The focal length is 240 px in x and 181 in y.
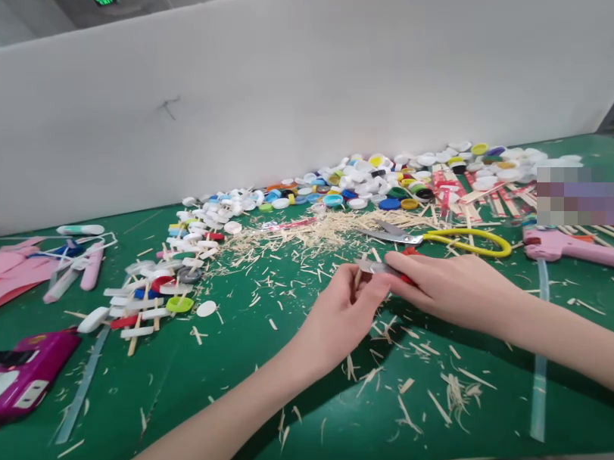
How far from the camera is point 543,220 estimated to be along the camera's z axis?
0.503 m

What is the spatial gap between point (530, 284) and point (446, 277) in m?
0.150

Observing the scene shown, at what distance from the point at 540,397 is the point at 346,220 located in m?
0.342

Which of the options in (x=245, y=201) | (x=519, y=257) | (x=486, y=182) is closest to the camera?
(x=519, y=257)

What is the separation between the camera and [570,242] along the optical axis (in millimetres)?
265

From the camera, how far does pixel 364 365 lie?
0.227m

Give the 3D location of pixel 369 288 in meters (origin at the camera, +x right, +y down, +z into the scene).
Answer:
(0.053, 0.065, 0.196)

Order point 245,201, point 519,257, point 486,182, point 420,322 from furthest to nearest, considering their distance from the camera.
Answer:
point 245,201 > point 486,182 > point 519,257 > point 420,322

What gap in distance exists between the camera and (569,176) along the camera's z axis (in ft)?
1.519

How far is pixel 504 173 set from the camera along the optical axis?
0.423 metres

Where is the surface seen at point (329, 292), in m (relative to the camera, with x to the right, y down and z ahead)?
(0.022, 0.079, 0.226)

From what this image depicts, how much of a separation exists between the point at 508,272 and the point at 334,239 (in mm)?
239

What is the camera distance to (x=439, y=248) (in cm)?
32.9

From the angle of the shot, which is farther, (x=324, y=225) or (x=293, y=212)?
(x=293, y=212)

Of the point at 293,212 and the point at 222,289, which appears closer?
the point at 222,289

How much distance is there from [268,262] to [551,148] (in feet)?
2.321

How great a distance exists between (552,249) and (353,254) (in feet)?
0.796

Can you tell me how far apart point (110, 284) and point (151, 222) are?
0.239m

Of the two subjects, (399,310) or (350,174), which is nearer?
(399,310)

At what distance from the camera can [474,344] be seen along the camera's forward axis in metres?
0.220

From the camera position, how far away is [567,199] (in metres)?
0.466

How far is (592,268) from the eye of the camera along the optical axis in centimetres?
25.6

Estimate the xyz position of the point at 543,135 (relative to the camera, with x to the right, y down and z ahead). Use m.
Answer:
(0.560, -0.296, 0.524)
